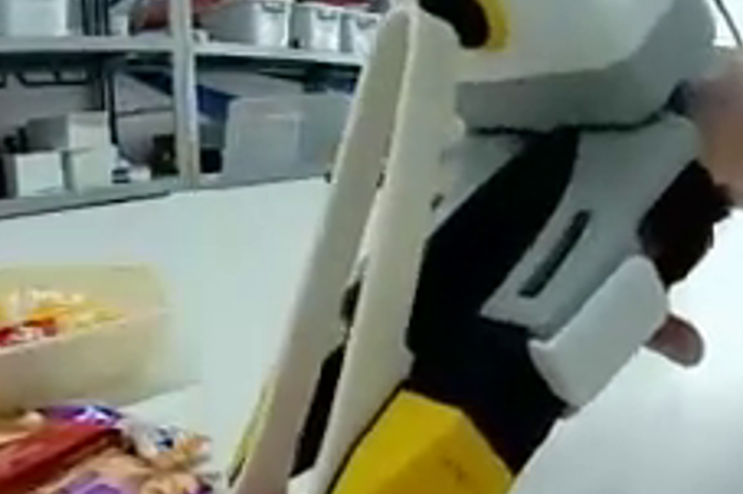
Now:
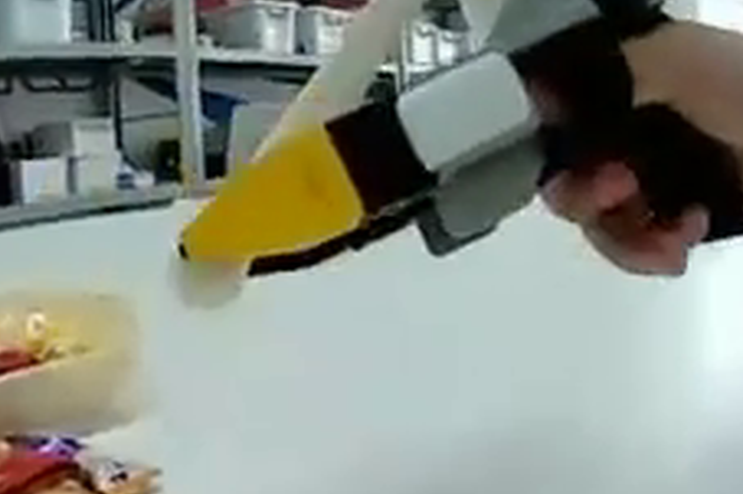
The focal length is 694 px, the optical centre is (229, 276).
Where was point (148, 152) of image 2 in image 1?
[144, 146]
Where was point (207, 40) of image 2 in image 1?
[203, 35]
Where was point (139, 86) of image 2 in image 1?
[134, 81]
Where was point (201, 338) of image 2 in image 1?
[226, 314]
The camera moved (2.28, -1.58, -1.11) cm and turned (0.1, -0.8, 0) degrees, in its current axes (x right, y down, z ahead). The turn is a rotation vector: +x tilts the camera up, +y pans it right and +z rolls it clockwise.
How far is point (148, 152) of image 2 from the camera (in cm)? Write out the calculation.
Match in image 1: (144, 146)
Lens distortion: small
Without the rotation = (144, 146) rotated by (-0.1, 0.8, 0) degrees = (154, 147)
Parallax in x = 154 - 148 = 6 px, too small to triangulate
Depth ≈ 315.9 cm
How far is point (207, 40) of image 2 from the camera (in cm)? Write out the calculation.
Match in image 1: (203, 35)
Lens distortion: too large to triangulate
Depth ≈ 294.2 cm
